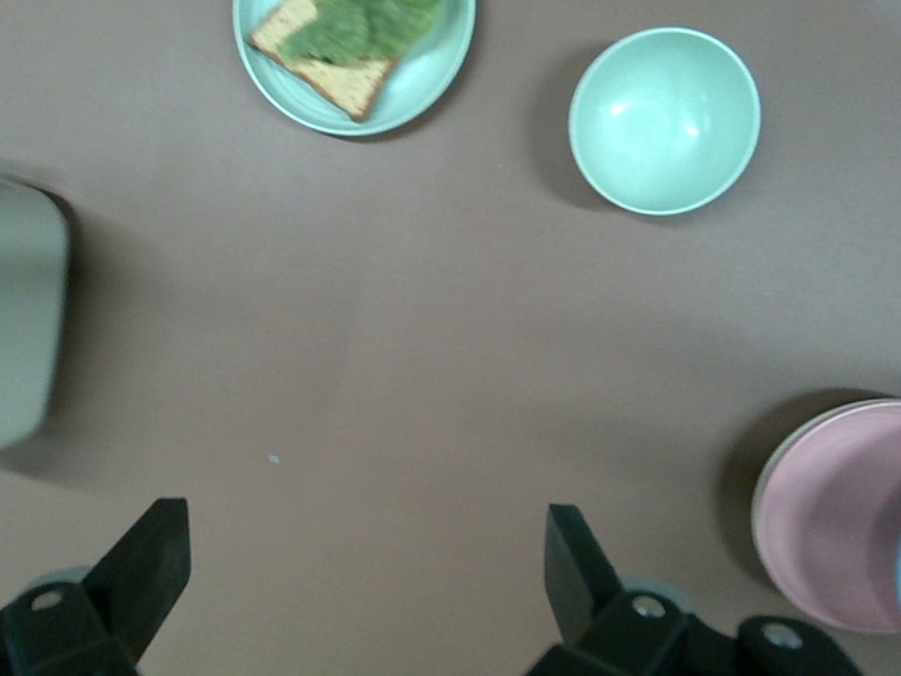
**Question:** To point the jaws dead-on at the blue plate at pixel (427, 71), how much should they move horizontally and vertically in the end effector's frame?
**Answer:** The sideways and vertical offset from the gripper's axis to the blue plate at pixel (427, 71) is 0.027 meters right and 0.227 meters up.

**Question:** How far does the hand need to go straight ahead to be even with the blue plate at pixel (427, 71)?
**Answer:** Roughly 0.355 meters ahead of the tips.

